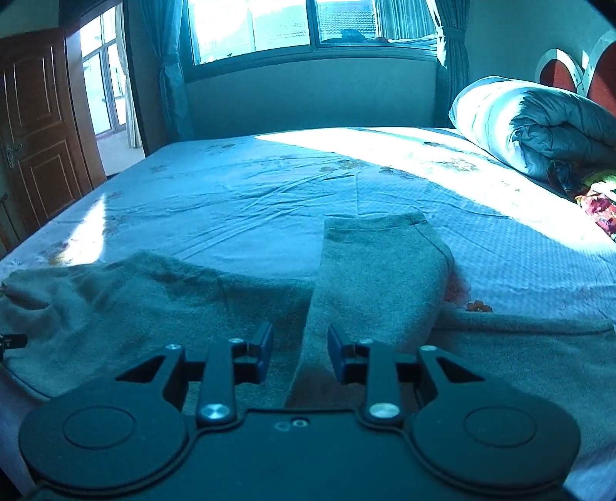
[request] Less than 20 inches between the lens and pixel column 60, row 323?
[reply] yep
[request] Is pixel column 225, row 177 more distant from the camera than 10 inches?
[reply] yep
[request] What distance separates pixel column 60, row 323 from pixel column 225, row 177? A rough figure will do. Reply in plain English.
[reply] The segment joining pixel column 60, row 323 and pixel column 225, row 177 has a length of 19 inches.
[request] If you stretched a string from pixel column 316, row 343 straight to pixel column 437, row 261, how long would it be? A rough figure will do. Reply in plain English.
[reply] Taking depth into account, pixel column 316, row 343 and pixel column 437, row 261 are 6 inches apart.
